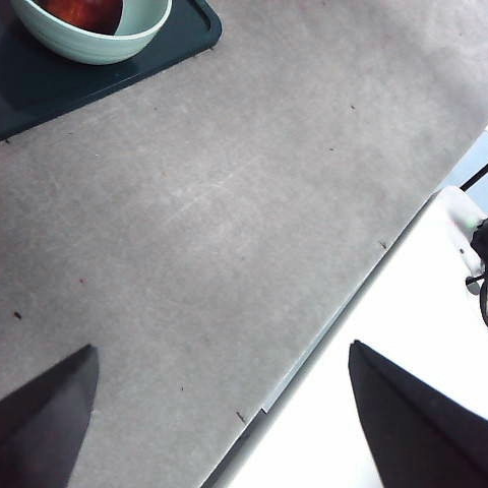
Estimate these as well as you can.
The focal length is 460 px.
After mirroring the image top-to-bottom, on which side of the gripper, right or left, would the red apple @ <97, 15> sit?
left
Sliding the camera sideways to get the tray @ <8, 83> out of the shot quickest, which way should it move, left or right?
right
